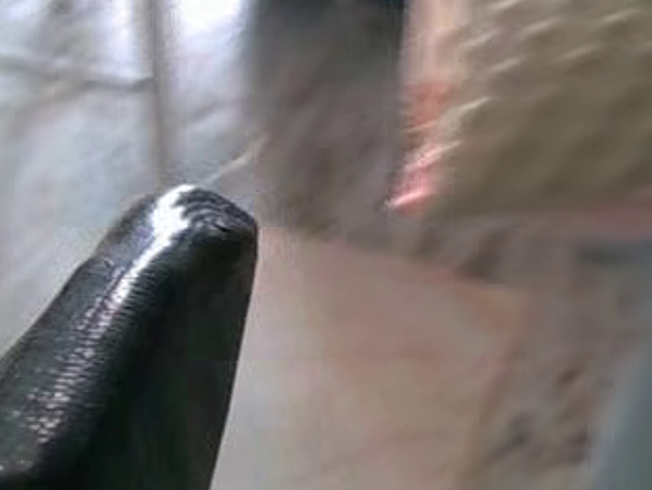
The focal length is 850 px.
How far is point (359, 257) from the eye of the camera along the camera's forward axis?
79.5cm

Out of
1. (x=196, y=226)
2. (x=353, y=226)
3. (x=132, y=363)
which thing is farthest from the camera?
(x=353, y=226)

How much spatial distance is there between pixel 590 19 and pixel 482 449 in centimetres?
44.2

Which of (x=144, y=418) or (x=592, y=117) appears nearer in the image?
(x=144, y=418)

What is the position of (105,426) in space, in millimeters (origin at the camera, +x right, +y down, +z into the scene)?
(-16, 13, 66)

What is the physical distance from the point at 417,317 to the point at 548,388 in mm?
134

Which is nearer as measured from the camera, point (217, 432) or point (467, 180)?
point (217, 432)

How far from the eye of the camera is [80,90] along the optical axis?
3.247ft

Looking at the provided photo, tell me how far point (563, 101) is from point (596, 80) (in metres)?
0.01

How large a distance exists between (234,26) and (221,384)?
0.95m

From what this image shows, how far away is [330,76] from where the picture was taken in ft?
2.99

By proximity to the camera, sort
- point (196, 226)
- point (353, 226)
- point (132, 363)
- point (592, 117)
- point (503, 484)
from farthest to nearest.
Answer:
point (353, 226), point (503, 484), point (592, 117), point (196, 226), point (132, 363)

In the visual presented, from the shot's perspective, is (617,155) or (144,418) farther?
(617,155)

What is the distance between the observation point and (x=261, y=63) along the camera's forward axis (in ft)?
3.10

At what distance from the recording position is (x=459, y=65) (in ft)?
1.02

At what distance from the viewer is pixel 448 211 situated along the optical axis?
0.31 metres

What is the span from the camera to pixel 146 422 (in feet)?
0.23

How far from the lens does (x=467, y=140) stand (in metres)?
0.30

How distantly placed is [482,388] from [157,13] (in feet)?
1.31

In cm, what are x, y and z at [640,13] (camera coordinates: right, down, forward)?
(11.1, -8.2, 28.5)

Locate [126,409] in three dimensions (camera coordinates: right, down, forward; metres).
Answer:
(-0.015, 0.012, 0.068)

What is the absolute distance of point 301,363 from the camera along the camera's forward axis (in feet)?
2.47

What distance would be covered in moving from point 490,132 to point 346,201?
523 mm
